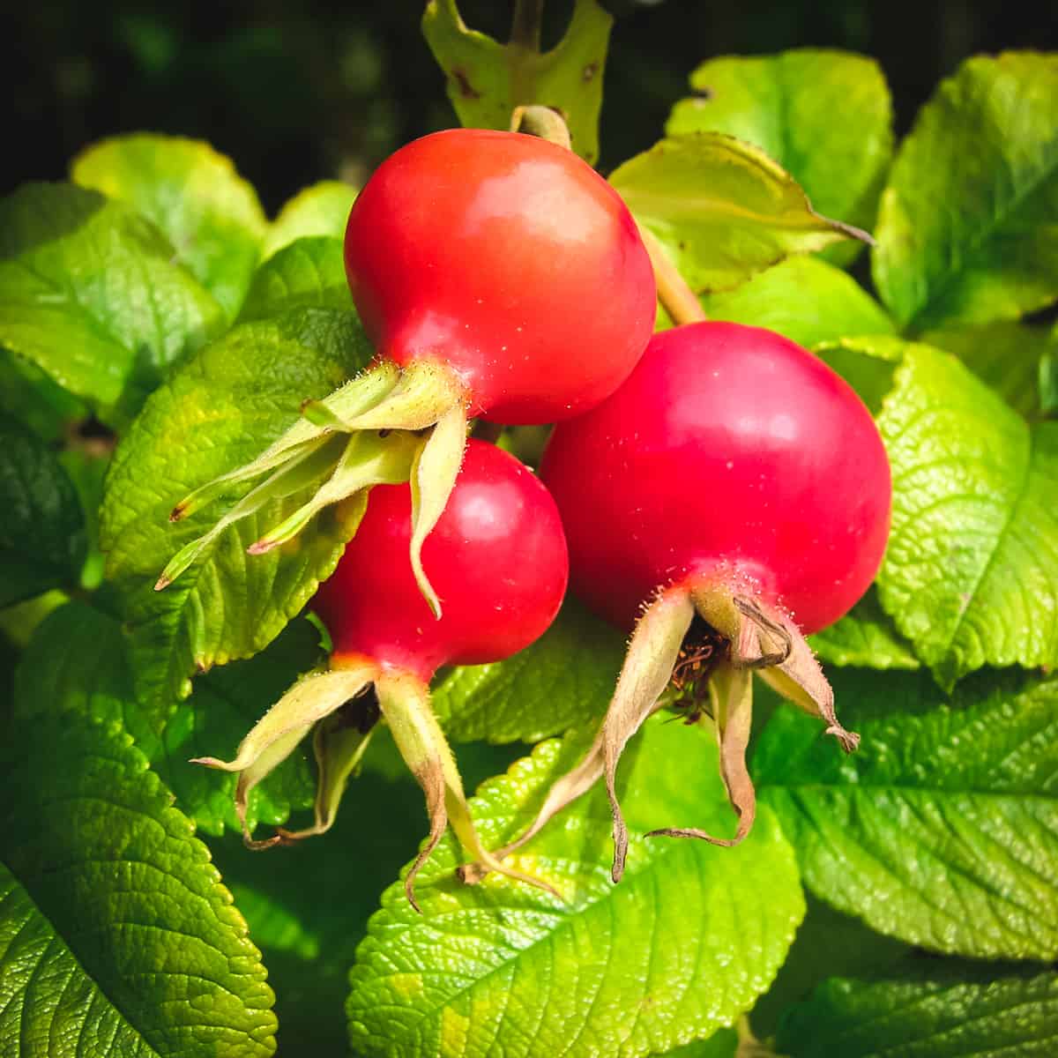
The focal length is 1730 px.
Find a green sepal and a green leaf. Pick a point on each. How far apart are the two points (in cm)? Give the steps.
Green sepal: at (434, 778), depth ≈ 12.1 cm
Green leaf: at (196, 456), depth ≈ 12.9 cm
Offset in the image plane ≈ 2.9 cm
Depth offset = 12.9 − 12.1 = 0.8 cm
Distance = √(offset in the image plane² + depth offset²) = √(2.9² + 0.8²) = 3.0 cm
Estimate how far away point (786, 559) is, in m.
0.128
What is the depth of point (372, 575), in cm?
12.2
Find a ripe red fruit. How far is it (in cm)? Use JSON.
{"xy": [719, 534], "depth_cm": 12.7}
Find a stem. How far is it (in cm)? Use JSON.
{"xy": [671, 284], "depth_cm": 14.2}
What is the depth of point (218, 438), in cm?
12.9
